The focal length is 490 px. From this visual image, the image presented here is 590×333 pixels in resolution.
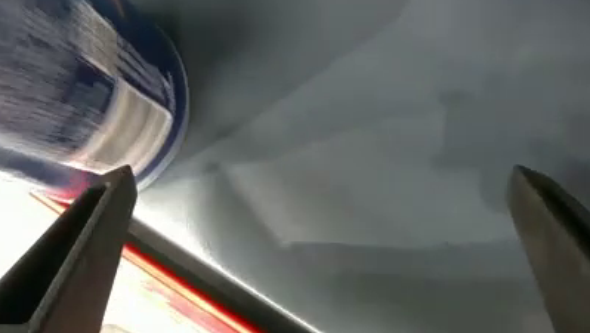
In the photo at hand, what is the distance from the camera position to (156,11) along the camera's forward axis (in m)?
0.173

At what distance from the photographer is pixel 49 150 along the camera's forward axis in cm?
11.3

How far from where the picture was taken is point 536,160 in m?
0.153

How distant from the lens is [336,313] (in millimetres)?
149

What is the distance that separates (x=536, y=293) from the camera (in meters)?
0.146

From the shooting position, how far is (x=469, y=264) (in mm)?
149

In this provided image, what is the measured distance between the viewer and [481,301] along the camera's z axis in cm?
14.7

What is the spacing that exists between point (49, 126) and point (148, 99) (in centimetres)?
3.3

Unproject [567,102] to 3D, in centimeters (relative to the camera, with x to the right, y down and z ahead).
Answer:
(8.5, -2.0, 15.6)

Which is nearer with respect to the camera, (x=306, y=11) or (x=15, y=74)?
(x=15, y=74)

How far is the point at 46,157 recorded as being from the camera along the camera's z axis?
115 millimetres

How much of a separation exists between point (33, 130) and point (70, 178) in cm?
2.8

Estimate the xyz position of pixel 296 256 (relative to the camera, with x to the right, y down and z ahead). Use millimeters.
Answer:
(0, 29, 153)

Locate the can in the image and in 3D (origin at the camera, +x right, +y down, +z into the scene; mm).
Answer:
[3,82], at (-54, -15, 89)

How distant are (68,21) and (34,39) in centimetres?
1.0

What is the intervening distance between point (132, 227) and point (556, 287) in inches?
5.02

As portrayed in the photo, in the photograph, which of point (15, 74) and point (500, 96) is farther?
point (500, 96)
